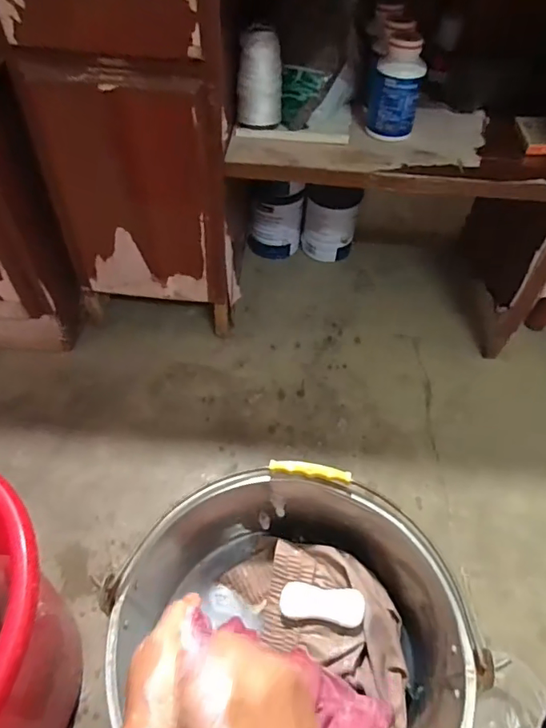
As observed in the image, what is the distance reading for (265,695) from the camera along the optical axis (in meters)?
0.298

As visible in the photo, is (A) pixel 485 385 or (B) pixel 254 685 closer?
(B) pixel 254 685

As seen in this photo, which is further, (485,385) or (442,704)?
(485,385)

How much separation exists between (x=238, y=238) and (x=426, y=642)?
2.822ft

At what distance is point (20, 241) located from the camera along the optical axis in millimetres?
842

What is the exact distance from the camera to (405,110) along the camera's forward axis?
0.770 m

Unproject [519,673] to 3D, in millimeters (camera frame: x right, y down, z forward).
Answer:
(326, 410, 661)

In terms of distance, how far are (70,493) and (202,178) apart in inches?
22.00

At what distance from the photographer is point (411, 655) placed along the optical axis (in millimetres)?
551

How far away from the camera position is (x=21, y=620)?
415 millimetres

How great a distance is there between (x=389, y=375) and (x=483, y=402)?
0.611 ft

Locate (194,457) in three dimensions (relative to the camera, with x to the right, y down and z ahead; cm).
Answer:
(-14.2, 16.9, 90.4)

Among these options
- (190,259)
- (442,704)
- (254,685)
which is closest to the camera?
(254,685)

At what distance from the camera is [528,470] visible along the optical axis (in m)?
0.905

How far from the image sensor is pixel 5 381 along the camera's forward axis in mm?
1005

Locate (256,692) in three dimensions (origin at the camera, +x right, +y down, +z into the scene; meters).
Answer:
(-0.010, 0.197, 0.298)

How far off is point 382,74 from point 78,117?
0.449 metres

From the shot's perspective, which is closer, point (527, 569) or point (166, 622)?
point (166, 622)

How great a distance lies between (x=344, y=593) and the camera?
54.4cm

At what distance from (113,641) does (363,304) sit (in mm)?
850

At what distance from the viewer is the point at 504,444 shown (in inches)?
36.71

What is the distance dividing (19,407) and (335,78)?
32.60 inches

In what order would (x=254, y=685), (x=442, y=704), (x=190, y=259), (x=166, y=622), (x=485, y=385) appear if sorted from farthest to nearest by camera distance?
(x=485, y=385), (x=190, y=259), (x=442, y=704), (x=166, y=622), (x=254, y=685)
